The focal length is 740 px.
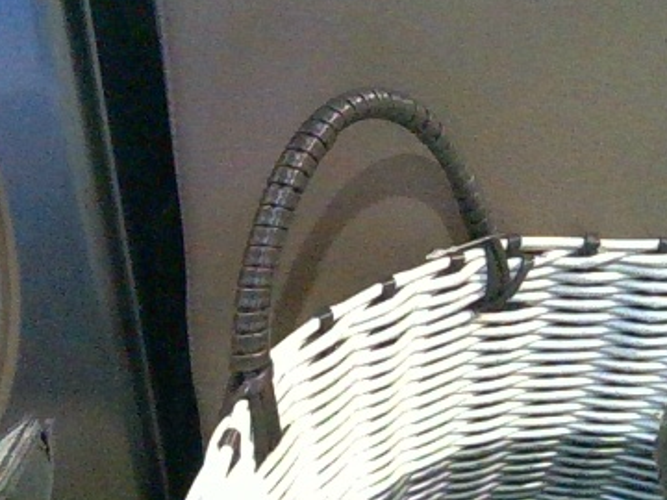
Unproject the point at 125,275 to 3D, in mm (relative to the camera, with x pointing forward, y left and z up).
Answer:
(335, 97, -12)

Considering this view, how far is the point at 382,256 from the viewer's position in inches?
13.53

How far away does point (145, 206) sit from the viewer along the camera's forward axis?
0.334m

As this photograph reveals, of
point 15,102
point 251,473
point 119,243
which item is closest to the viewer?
point 251,473

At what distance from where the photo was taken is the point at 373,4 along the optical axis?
285 millimetres

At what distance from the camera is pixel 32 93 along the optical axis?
27.7cm

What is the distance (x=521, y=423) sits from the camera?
378mm

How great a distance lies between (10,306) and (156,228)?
76 millimetres

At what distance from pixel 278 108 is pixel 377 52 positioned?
4.5 centimetres

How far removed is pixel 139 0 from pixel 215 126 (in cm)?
5.9

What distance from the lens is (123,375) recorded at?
1.149 ft

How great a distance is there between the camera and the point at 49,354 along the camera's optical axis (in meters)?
0.339

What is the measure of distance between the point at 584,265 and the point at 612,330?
43 mm

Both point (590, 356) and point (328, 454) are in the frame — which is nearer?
point (328, 454)

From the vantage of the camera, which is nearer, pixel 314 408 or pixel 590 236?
pixel 314 408

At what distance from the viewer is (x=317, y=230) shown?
338 millimetres

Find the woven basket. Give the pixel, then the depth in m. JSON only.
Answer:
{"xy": [423, 365], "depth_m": 0.330}

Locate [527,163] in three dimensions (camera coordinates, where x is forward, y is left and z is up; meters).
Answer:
(0.319, -0.081, 0.036)
